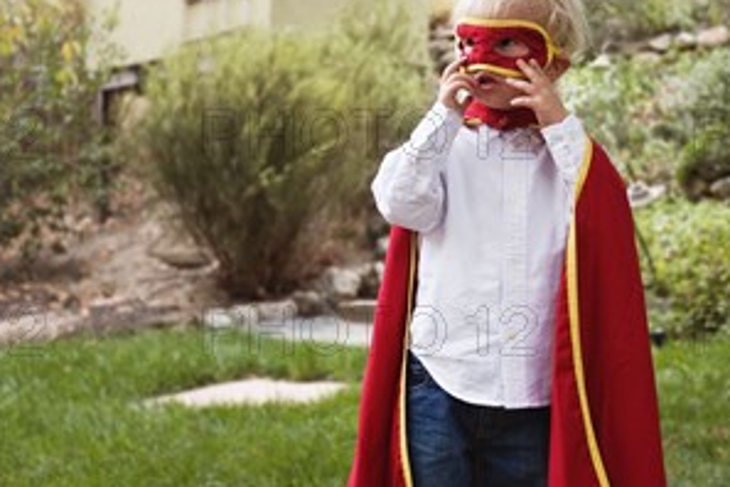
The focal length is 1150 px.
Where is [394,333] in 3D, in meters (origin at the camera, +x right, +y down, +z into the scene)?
(0.06, 0.19, 2.39)

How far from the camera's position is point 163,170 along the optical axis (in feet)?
24.6

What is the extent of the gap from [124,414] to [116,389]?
54cm

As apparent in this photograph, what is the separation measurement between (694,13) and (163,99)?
5.49 m

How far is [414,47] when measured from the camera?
9923mm

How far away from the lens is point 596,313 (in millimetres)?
2272

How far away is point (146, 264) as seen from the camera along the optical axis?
8.65m

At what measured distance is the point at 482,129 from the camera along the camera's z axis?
236 cm

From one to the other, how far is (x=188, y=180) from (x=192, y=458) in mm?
4139

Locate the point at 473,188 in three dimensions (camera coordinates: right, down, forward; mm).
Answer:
(222, -113, 2345)

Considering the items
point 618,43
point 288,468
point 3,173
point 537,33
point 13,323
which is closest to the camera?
point 537,33

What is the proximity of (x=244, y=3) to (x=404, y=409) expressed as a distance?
25.9ft

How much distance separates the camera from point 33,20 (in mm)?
8369

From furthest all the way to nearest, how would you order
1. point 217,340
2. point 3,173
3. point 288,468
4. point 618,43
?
1. point 618,43
2. point 3,173
3. point 217,340
4. point 288,468

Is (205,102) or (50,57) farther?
(50,57)

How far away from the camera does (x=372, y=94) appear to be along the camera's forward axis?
8.17m

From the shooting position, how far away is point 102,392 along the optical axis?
4.51 metres

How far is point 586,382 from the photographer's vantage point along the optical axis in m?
2.27

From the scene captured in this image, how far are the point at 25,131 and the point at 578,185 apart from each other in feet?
22.8

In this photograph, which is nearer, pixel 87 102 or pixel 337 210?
pixel 337 210

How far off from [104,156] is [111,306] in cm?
195

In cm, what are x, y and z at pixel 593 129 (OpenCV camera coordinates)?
(169, -85, 841)

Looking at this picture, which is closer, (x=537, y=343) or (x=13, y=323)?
(x=537, y=343)
